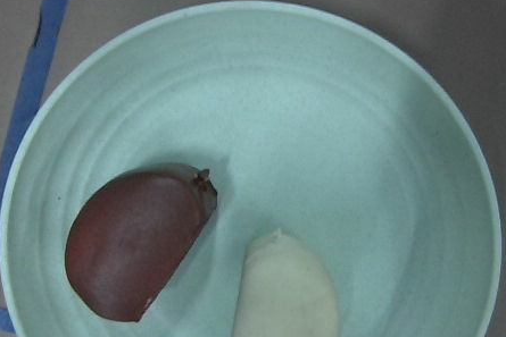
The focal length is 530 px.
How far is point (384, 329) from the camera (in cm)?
23.5
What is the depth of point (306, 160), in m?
0.227
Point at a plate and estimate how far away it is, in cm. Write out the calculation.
Location: (330, 141)
Endpoints: (1, 216), (498, 220)
Apparent size = √((498 - 1)² + (220 - 216)²) = 497 px
Actual size ≈ 19.4 cm
Depth = focal length × actual size / apparent size = 530 × 19.4 / 497 = 20.7 cm
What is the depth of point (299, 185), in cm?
22.8
